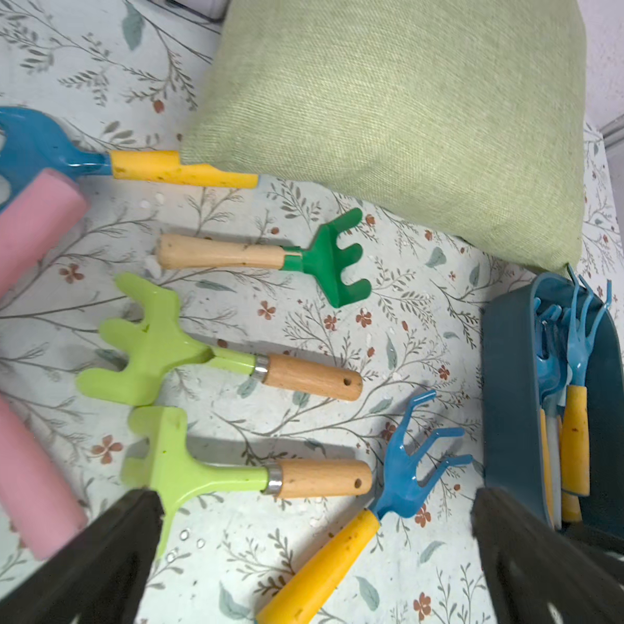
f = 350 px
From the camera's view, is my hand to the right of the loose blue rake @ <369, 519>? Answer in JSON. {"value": false}
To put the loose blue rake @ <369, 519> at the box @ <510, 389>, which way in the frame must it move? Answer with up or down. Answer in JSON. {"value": "up"}
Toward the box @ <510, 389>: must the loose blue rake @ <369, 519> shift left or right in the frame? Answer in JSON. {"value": "right"}
